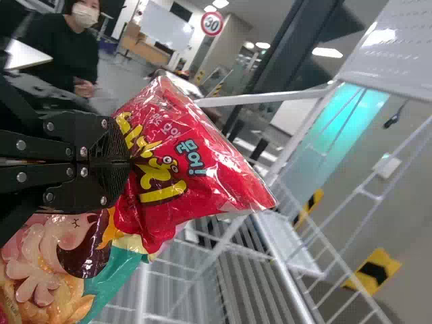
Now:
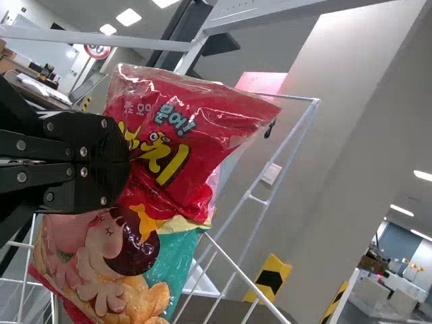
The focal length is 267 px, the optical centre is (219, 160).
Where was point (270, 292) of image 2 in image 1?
[372, 283]
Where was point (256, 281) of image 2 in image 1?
[359, 270]
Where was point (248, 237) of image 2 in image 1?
[354, 226]
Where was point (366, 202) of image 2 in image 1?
out of view
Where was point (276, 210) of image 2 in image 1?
[389, 206]
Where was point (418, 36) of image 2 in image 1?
out of view
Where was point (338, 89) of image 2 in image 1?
out of view
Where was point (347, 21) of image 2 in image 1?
out of view
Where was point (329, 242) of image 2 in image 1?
out of view
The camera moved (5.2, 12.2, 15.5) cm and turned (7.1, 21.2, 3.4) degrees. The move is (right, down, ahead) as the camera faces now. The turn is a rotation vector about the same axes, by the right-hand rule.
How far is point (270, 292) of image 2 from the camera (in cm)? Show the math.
In image 1: (372, 283)
Lens distortion: small
With the camera's turn undone = (372, 283) rotated by (-7.1, -21.2, -3.4) degrees = (272, 300)
Parallax in y = 300 - 292 = 8 px, too small to triangulate
Depth by eye ≈ 132.1 cm
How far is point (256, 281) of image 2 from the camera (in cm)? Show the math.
In image 1: (359, 270)
Lens distortion: small
With the camera's turn undone = (359, 270) rotated by (-7.1, -21.2, -3.4) degrees = (260, 290)
Parallax in y = 290 - 281 = 9 px, too small to triangulate
Depth by eye ≈ 134.1 cm
